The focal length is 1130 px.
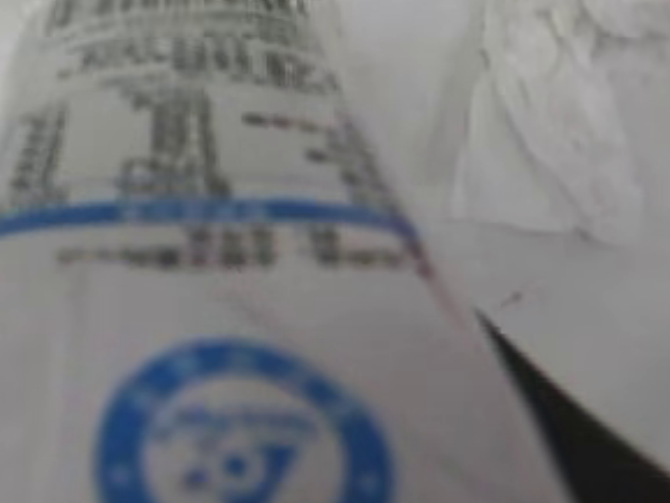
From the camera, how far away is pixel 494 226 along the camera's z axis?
309mm

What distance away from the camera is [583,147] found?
276 millimetres

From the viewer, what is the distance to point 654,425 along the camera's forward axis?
12.83 inches

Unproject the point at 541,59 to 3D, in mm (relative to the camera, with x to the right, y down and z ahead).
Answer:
(50, -47, 279)

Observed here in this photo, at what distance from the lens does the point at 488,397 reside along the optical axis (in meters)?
0.091

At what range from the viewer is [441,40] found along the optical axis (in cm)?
29.3

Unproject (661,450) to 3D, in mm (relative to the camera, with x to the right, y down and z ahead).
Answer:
(86, 52, 328)

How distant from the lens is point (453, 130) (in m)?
0.301

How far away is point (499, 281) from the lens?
31.3 centimetres

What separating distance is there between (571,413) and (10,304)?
0.145 feet

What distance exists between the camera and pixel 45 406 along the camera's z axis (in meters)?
0.062

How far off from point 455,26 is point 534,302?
0.077 m

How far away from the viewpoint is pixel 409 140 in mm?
301

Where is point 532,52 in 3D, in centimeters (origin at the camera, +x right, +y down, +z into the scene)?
(4.8, -4.8, 27.9)

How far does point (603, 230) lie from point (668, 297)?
1.62 inches
